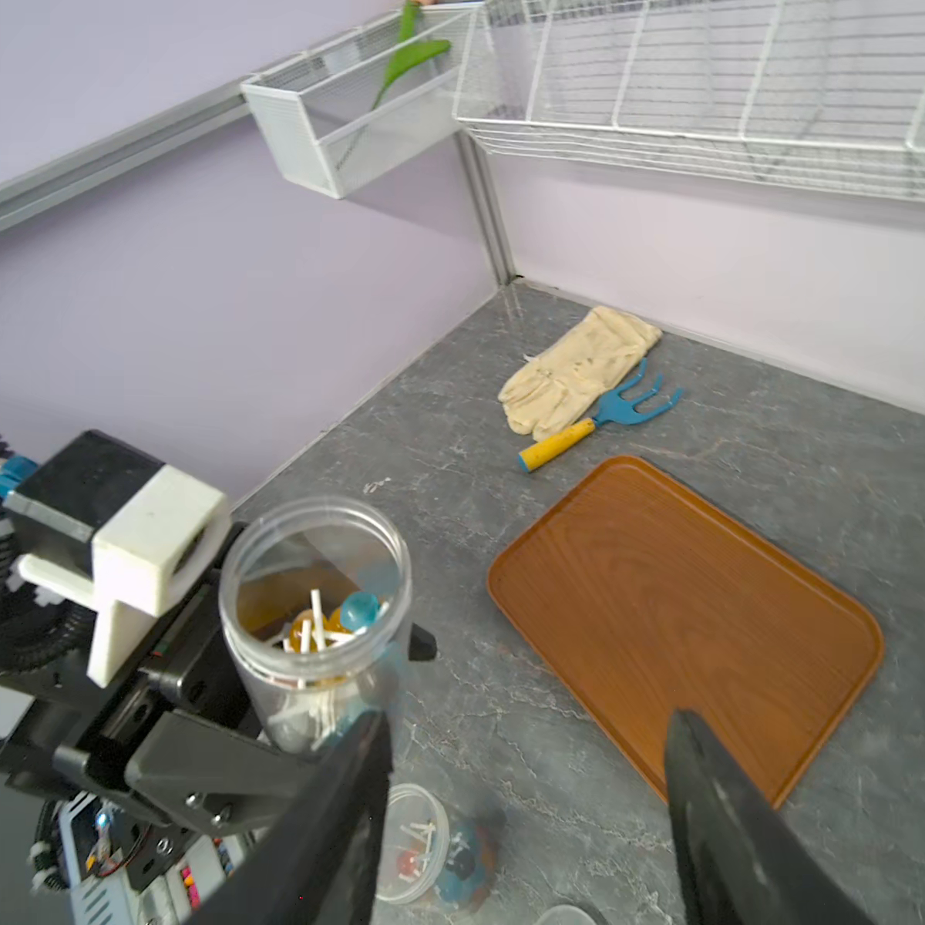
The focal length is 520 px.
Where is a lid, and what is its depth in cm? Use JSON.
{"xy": [413, 842], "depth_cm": 31.2}
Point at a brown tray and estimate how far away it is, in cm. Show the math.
Location: (670, 614)
Opposite edges: (604, 730), (746, 528)
Apparent span = sqrt((746 - 604)^2 + (730 - 528)^2) = 247 px
Actual span ≈ 22.3 cm
Depth = focal length * actual span / apparent span = 520 * 22.3 / 247 = 46.9 cm
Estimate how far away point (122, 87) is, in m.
0.546
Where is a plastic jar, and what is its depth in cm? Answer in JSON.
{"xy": [321, 544], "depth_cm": 17.2}
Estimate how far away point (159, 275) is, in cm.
61.8
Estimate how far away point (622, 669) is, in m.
0.454
